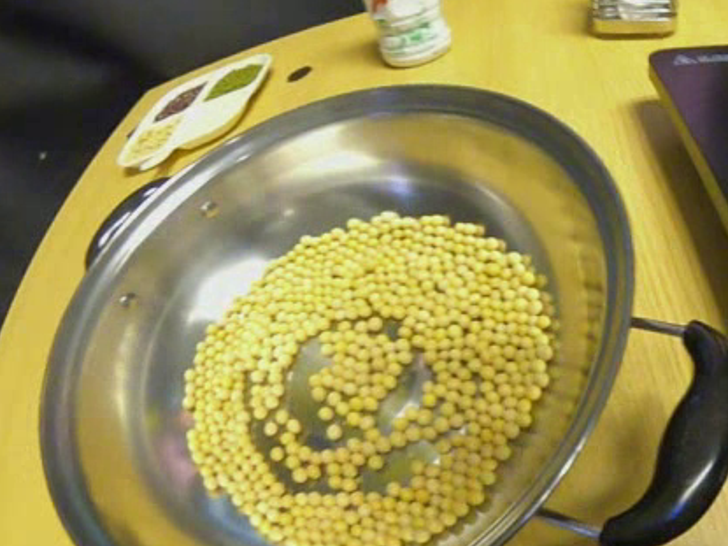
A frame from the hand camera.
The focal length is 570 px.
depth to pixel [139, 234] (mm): 313
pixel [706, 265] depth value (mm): 231
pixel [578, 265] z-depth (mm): 209
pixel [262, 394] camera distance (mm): 272
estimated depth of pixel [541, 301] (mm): 230
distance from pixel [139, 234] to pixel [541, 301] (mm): 231
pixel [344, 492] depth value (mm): 219
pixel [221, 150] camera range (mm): 318
